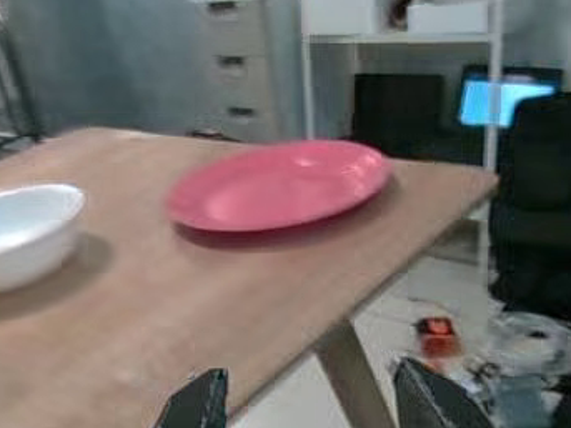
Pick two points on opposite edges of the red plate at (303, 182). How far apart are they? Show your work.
Physical span: about 20.1 cm
Edges: (167, 202), (390, 170)
Span in the image = sqrt((390 - 167)^2 + (202 - 170)^2) = 225 px
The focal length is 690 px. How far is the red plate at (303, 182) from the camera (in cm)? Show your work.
Distance from the camera = focal length * physical span / span in the image = 690 * 20.1 / 225 = 61.6 cm
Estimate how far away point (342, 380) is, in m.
0.669
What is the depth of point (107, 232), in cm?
62.9
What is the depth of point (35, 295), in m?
0.546
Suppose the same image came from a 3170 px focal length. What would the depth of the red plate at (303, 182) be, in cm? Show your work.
Distance from the camera = focal length * physical span / span in the image = 3170 * 20.1 / 225 = 283.2 cm
